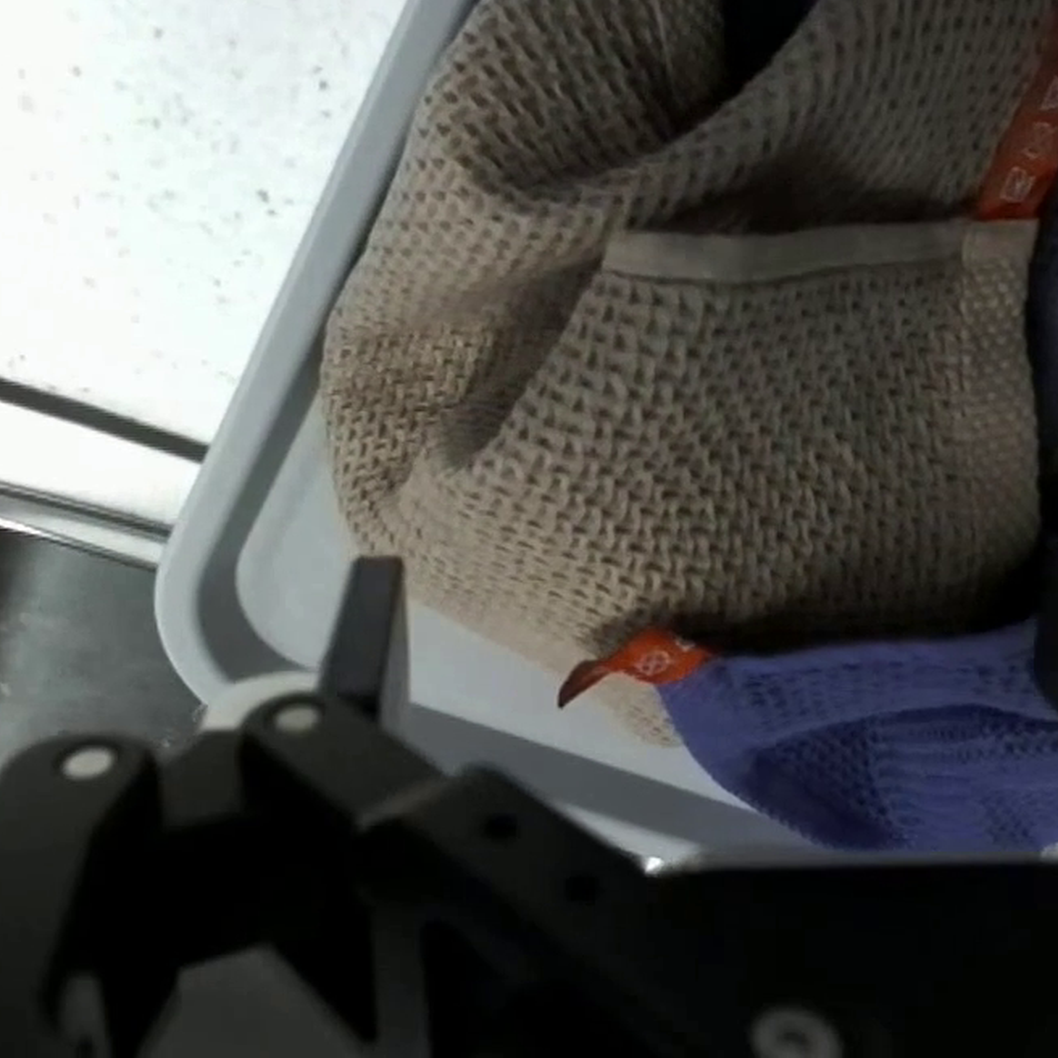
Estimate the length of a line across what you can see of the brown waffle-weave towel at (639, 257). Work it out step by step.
True size ≈ 13.6 cm
Opposite edges: (377, 220), (1021, 311)
Size in the image = √((1021 - 377)² + (311 - 220)²) = 650 px
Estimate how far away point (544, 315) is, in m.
0.241
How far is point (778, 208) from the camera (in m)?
0.223
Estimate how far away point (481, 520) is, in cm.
24.0
